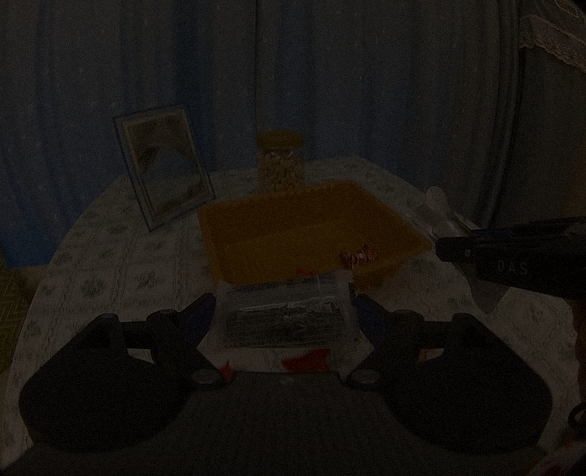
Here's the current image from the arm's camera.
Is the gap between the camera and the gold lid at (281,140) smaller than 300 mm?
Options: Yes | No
No
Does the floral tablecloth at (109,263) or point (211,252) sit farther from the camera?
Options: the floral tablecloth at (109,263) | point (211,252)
the floral tablecloth at (109,263)
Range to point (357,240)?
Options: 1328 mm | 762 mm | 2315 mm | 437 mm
437 mm
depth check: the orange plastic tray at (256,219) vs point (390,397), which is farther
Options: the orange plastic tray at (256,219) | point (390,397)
the orange plastic tray at (256,219)
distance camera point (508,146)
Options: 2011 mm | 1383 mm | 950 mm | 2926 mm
950 mm
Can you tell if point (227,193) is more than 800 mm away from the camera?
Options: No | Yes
No
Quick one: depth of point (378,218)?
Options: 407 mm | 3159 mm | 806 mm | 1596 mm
407 mm
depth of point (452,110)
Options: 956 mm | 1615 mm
956 mm
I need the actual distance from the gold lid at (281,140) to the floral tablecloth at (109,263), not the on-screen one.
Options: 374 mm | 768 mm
374 mm
